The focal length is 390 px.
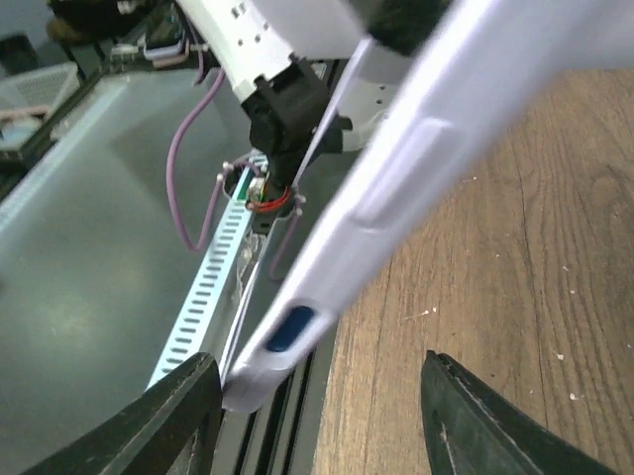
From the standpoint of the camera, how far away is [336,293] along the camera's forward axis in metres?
0.065

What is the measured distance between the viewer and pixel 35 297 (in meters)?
0.465

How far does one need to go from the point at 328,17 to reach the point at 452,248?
462 mm

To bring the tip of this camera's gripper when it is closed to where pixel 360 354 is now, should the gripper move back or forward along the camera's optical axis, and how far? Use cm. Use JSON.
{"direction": "forward", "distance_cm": 26.4}

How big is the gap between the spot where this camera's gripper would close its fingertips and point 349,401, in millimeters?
266

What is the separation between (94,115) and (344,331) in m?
0.640

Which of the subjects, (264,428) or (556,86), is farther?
(556,86)

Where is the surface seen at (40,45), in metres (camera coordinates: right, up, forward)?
(-1.926, 1.349, 2.680)

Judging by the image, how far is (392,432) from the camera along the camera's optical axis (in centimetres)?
31.5

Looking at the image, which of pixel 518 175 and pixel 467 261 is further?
pixel 518 175

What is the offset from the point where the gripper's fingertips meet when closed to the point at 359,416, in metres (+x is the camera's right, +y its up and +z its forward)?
(0.036, -0.118, 0.232)

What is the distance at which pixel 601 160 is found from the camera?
0.453m

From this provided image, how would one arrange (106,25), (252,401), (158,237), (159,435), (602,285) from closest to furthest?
1. (159,435)
2. (252,401)
3. (602,285)
4. (158,237)
5. (106,25)

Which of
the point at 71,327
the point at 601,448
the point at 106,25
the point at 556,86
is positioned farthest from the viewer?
the point at 106,25

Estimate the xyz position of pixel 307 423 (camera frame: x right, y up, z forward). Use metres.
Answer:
(-0.007, -0.161, 0.332)

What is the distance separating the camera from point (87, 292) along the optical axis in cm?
45.6

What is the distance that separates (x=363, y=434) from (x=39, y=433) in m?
0.304

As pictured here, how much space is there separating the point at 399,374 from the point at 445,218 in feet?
0.616

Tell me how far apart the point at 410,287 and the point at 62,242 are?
45.6 cm

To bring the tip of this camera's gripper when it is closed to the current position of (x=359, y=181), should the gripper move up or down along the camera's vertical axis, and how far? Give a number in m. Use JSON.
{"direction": "up", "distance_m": 0.042}

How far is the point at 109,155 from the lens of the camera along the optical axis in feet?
2.048

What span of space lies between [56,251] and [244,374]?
0.533 m

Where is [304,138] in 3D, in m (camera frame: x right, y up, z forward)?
(-0.012, 0.110, 0.428)

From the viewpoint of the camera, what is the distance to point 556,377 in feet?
1.049

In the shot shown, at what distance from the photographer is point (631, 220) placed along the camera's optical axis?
398 mm

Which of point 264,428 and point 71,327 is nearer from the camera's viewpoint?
point 264,428

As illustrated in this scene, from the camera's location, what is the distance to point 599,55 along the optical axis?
22.92 inches
